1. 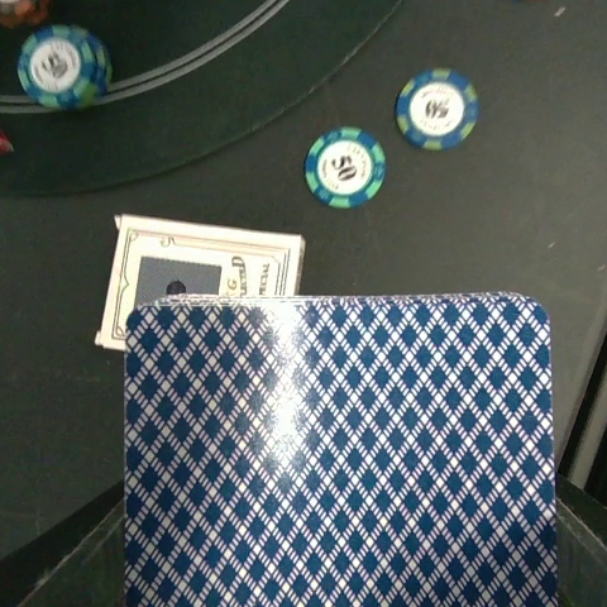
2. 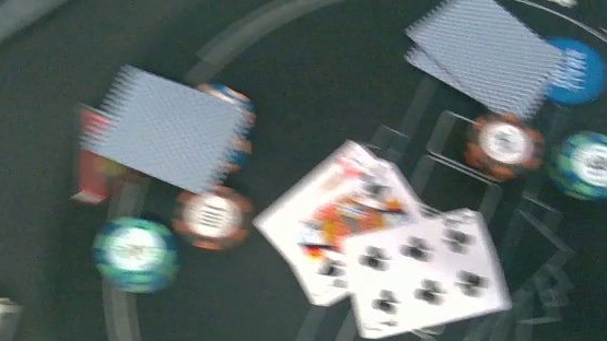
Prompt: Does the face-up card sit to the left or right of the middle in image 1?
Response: left

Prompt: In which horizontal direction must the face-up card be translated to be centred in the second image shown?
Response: left

